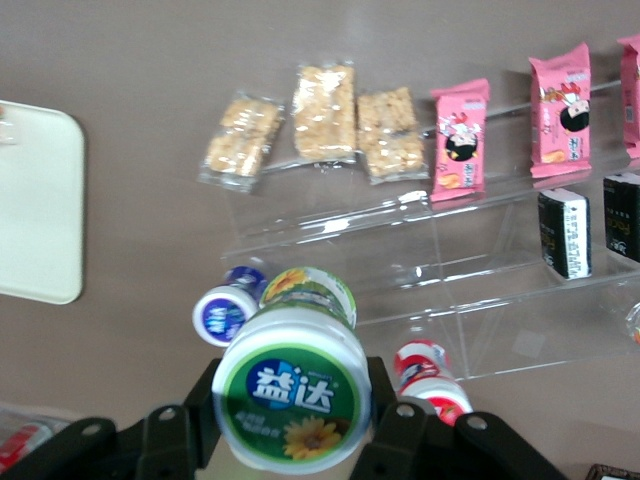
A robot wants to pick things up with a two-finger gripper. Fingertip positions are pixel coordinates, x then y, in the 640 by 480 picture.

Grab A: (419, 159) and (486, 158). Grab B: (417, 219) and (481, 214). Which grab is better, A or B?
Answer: A

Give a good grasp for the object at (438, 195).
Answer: [[412, 148], [494, 144]]

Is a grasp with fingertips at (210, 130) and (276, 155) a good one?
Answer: Yes

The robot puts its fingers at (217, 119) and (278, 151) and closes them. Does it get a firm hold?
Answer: Yes

